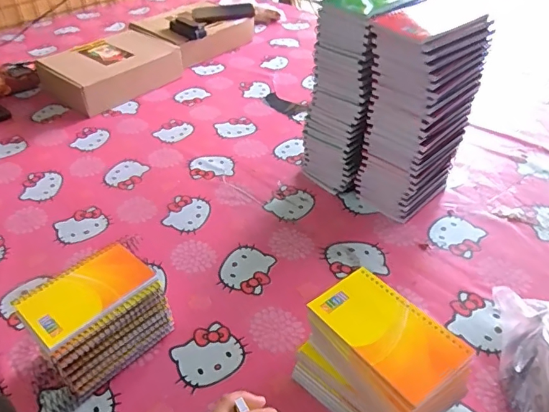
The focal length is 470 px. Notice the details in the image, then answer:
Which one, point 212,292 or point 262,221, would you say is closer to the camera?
point 212,292

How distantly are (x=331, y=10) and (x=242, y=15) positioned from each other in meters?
0.690

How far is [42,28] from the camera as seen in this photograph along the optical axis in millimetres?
1433

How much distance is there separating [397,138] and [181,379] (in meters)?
0.422

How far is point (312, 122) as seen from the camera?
75.4 centimetres

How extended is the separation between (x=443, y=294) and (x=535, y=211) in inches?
9.74

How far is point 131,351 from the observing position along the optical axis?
1.730ft

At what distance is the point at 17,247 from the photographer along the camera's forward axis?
690 millimetres

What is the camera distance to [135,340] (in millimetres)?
526

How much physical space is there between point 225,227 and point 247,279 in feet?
0.368

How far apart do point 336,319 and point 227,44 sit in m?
0.988

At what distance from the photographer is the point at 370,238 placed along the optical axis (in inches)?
27.79

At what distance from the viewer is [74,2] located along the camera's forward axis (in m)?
1.486

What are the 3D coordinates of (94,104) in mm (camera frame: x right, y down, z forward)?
(-396, -223, 1007)

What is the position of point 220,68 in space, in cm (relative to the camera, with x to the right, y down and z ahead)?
(-13.8, -34.9, 118.3)

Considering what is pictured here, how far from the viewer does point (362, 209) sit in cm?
75.8

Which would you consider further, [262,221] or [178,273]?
[262,221]

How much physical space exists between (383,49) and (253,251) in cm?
32.3

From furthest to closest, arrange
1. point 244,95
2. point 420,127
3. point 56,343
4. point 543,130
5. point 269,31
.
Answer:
1. point 269,31
2. point 244,95
3. point 543,130
4. point 420,127
5. point 56,343

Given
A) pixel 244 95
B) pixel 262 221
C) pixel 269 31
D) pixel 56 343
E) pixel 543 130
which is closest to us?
pixel 56 343

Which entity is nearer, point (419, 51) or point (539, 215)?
point (419, 51)

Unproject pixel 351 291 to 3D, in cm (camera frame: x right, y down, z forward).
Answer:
(7.7, 8.6, 47.9)

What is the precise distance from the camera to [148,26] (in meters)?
1.227
